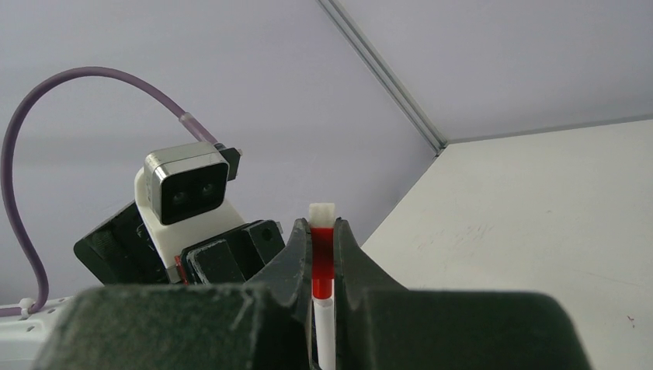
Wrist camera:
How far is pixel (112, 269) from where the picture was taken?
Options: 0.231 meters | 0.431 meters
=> 0.231 meters
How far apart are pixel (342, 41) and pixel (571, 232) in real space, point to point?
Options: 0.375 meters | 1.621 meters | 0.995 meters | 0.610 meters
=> 0.610 meters
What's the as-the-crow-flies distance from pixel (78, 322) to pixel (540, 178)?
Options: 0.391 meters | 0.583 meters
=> 0.583 meters
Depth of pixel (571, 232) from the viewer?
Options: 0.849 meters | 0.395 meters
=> 0.395 meters
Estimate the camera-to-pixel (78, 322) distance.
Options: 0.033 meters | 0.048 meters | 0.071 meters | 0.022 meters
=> 0.033 meters
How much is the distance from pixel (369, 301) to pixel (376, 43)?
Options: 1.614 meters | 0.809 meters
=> 0.809 meters
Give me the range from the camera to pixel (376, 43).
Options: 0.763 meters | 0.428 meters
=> 0.763 meters
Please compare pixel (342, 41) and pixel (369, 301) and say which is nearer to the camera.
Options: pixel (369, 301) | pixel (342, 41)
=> pixel (369, 301)
